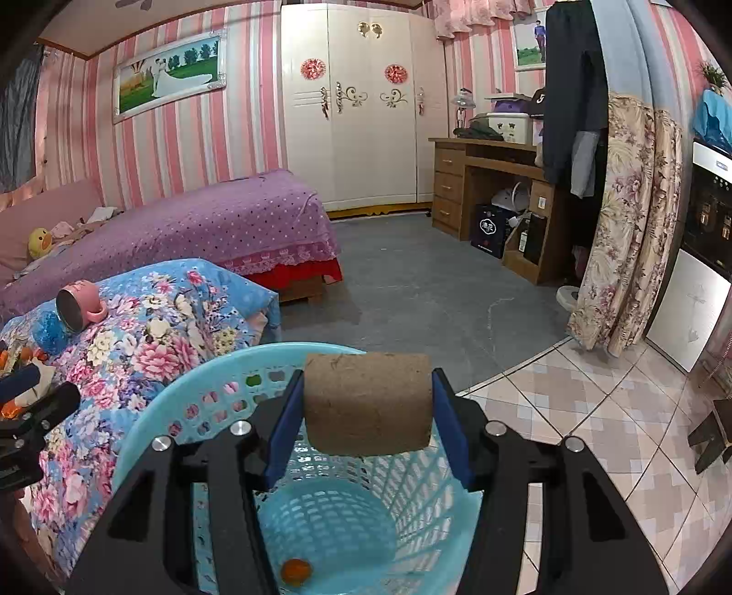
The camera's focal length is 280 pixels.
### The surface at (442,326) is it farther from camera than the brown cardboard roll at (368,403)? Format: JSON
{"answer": true}

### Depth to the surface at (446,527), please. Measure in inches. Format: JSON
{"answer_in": 4.9}

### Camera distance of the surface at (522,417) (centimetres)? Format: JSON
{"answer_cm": 68.6}

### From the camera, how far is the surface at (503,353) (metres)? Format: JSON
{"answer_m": 0.931}

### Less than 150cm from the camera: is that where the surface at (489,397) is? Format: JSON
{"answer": true}

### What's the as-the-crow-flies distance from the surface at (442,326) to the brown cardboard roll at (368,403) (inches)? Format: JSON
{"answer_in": 40.5}

